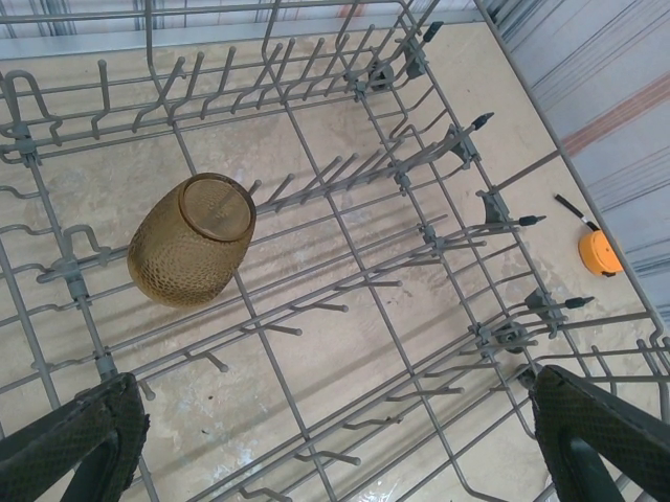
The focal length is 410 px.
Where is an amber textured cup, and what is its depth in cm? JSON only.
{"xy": [190, 245], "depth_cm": 23.6}
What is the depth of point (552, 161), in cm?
58.6
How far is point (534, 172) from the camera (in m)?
0.564
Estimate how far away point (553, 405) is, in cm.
8.7
